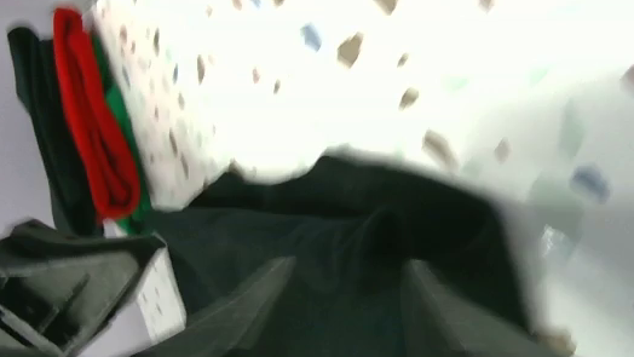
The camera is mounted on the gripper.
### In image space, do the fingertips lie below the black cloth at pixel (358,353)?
No.

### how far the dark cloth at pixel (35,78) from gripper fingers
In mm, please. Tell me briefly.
440 mm, roughly.

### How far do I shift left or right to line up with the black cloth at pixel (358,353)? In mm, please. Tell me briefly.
Roughly 4 mm right for the black cloth at pixel (358,353).

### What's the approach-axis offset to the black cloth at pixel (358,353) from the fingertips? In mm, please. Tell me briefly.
Roughly 15 mm.

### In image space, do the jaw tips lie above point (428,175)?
No.

